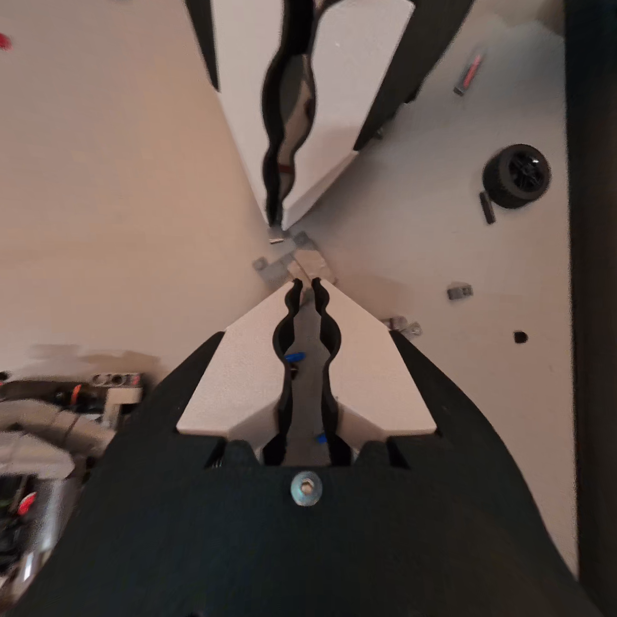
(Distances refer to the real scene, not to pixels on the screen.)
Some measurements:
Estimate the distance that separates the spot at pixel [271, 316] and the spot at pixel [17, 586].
About 5.1 in
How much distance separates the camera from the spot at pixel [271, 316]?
About 4.0 in
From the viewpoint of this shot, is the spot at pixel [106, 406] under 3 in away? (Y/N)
N
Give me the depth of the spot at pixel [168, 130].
About 6.6 in
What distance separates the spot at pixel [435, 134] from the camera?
About 7.6 in
